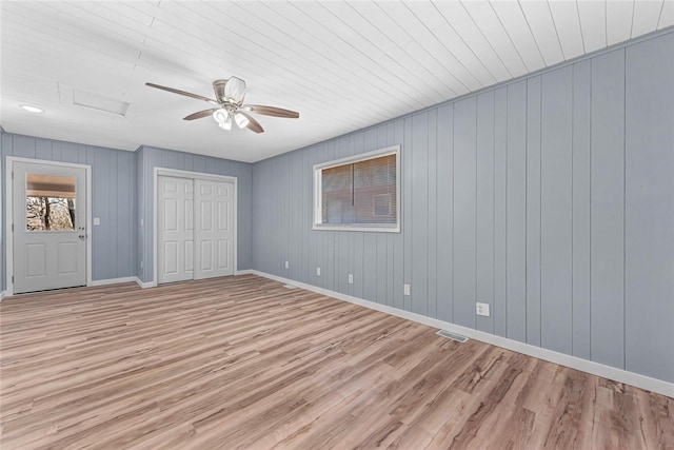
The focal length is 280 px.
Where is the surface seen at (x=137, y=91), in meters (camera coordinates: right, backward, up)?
(-2.04, -2.90, 1.37)

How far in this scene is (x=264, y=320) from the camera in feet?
11.1

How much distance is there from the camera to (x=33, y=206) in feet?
14.9

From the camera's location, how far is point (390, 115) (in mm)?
3566

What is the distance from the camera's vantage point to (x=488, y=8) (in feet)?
5.92

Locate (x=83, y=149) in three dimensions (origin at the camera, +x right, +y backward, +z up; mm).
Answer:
(-4410, -4953, 1320)

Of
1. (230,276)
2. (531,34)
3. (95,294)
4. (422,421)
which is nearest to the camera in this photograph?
(422,421)

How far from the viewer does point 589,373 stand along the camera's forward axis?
2.25 metres

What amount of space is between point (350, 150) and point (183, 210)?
353 cm

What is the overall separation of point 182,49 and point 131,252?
4.66m

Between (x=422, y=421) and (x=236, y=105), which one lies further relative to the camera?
(x=236, y=105)

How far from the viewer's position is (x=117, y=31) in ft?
6.61

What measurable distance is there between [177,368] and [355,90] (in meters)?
2.99

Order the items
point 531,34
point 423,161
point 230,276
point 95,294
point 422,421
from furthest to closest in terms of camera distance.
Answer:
point 230,276, point 95,294, point 423,161, point 531,34, point 422,421

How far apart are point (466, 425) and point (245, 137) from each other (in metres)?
4.38

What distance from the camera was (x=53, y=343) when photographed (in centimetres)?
274

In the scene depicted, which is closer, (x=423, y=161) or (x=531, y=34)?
(x=531, y=34)

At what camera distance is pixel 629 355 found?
2.11m

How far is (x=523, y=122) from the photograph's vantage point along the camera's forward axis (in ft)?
8.59

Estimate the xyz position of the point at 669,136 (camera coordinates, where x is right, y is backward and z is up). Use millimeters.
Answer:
(2303, -1972, 613)

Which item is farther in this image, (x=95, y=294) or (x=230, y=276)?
(x=230, y=276)

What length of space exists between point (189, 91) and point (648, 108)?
387 centimetres

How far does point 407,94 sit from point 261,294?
11.7 feet
